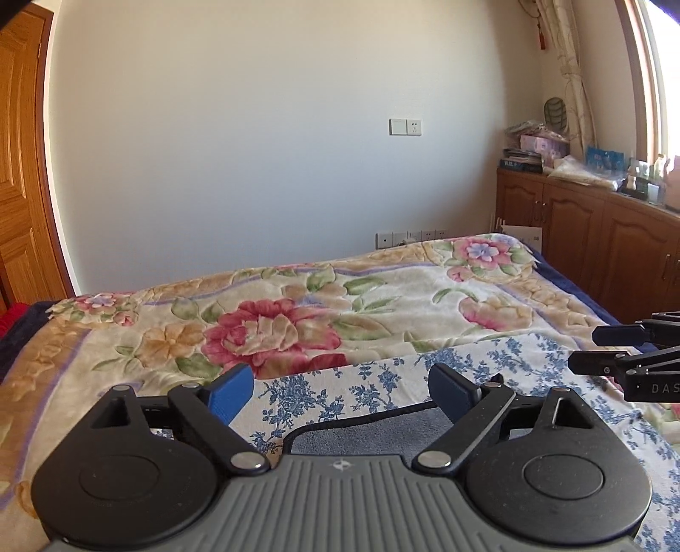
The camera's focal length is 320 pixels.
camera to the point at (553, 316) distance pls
~57.5 centimetres.
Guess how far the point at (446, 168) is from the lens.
~156.6 centimetres.
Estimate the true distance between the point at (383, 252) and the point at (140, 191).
~125.6 centimetres.
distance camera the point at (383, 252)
~88.5 centimetres.
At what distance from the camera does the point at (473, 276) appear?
~77.4 centimetres.
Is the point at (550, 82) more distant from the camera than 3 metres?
No.
